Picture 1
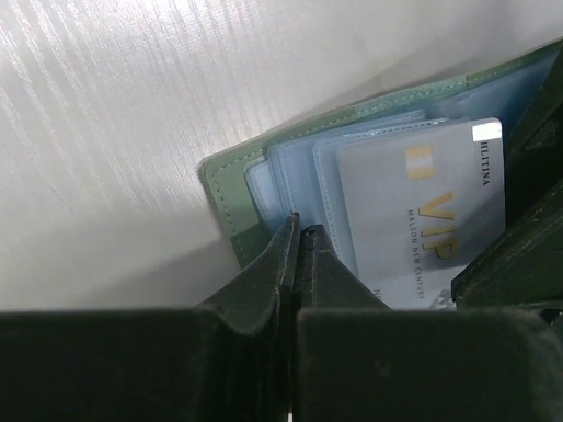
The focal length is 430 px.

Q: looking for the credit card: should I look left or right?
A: right
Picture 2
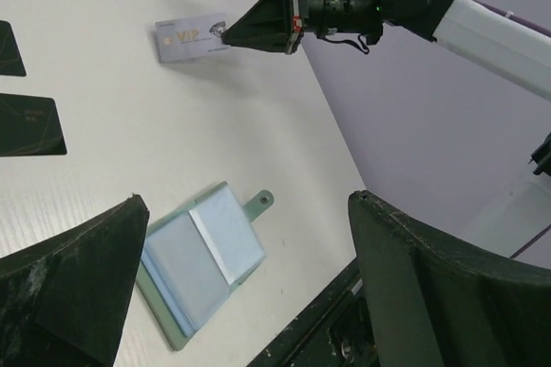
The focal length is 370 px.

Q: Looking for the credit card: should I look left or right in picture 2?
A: left
